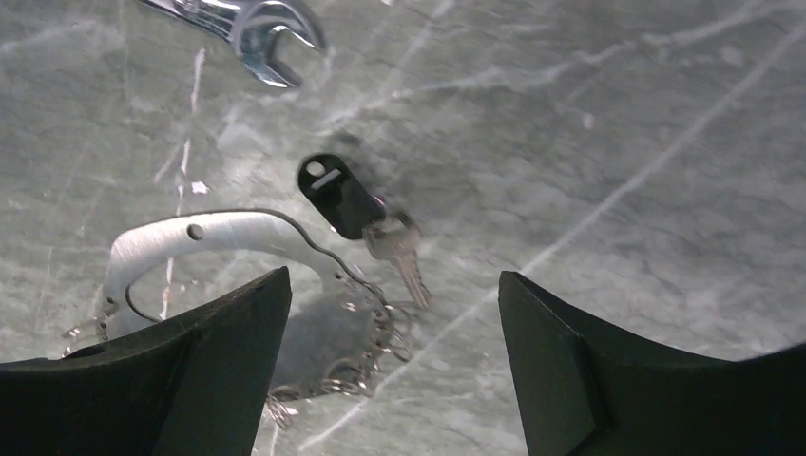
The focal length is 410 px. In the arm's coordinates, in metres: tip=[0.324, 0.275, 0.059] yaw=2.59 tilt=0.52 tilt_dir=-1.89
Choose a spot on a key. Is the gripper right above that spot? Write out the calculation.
Key: pixel (393, 237)
Spot straight below the gripper: (412, 229)
Offset right in the picture ≈ -0.009 m
Offset up in the picture ≈ -0.004 m
Picture right, in the arm's axes = (cos(yaw), sin(yaw)) = (cos(2.59), sin(2.59)) = (-0.852, 0.524)
Picture up, in the arm's axes = (-sin(yaw), cos(yaw)) = (-0.524, -0.852)
Move = offset right · picture right + offset up · picture up = -0.009 · (-0.852, 0.524) + (-0.004) · (-0.524, -0.852) = (0.010, -0.001) m
Target = tip + move = (0.324, 0.275) + (0.010, -0.001) = (0.334, 0.274) m
Distance to move = √(0.010² + (-0.001)²) = 0.010 m
Lined up (within 0.02 m)? 0.010 < 0.02, so yes
